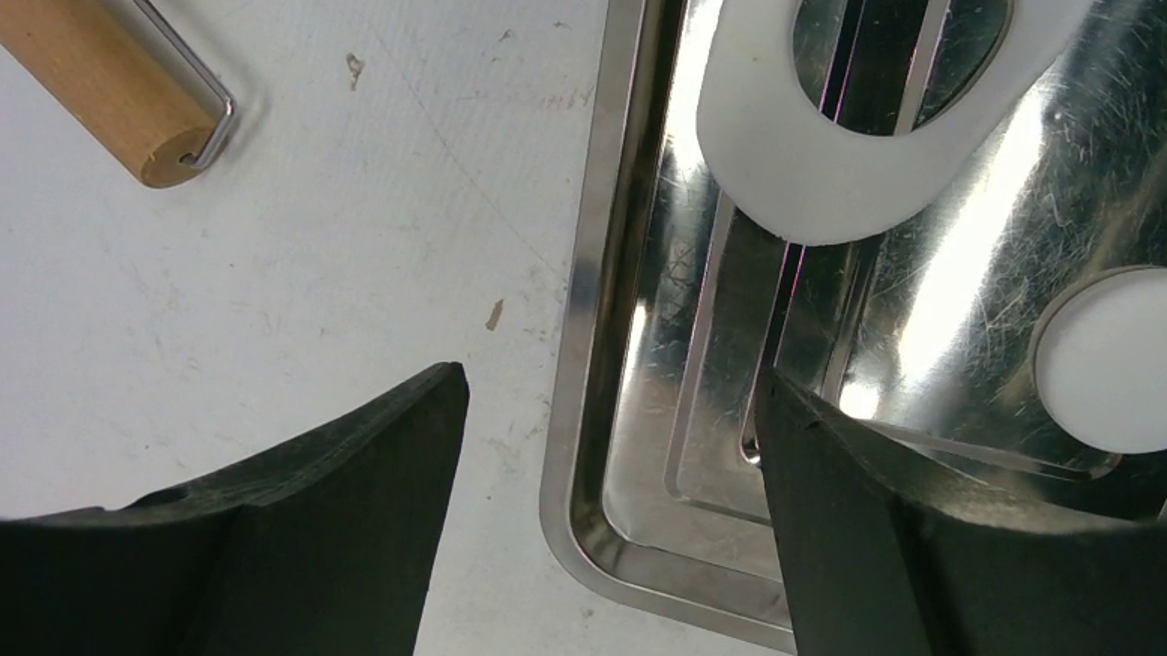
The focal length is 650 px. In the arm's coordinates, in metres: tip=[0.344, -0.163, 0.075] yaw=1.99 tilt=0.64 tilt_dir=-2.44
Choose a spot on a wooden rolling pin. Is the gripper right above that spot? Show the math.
Wooden rolling pin: pixel (60, 33)
Where the gripper would land: (658, 302)
Error right in the image ≈ -0.183 m
Error up in the image ≈ 0.084 m
Image right, in the arm's axes = (cos(yaw), sin(yaw)) = (cos(1.99), sin(1.99)) = (-0.407, 0.913)
Image up, in the arm's axes = (-sin(yaw), cos(yaw)) = (-0.913, -0.407)
Move = error right × image right + error up × image up = -0.183 × (-0.407, 0.913) + 0.084 × (-0.913, -0.407) = (-0.002, -0.201) m
Target = tip + move = (0.344, -0.163) + (-0.002, -0.201) = (0.342, -0.364) m
Length of the move = √((-0.002)² + (-0.201)²) = 0.201 m
Lined up (within 0.02 m)? 0.201 ≥ 0.02, so no
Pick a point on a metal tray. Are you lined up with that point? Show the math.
Metal tray: pixel (1113, 179)
Where the gripper would land: (658, 302)
Error right in the image ≈ 0.125 m
Error up in the image ≈ 0.042 m
Image right, in the arm's axes = (cos(yaw), sin(yaw)) = (cos(1.99), sin(1.99)) = (-0.407, 0.913)
Image up, in the arm's axes = (-sin(yaw), cos(yaw)) = (-0.913, -0.407)
Move = error right × image right + error up × image up = 0.125 × (-0.407, 0.913) + 0.042 × (-0.913, -0.407) = (-0.089, 0.097) m
Target = tip + move = (0.344, -0.163) + (-0.089, 0.097) = (0.255, -0.066) m
Length of the move = √((-0.089)² + 0.097²) = 0.132 m
Lined up (within 0.02 m)? 0.132 ≥ 0.02, so no
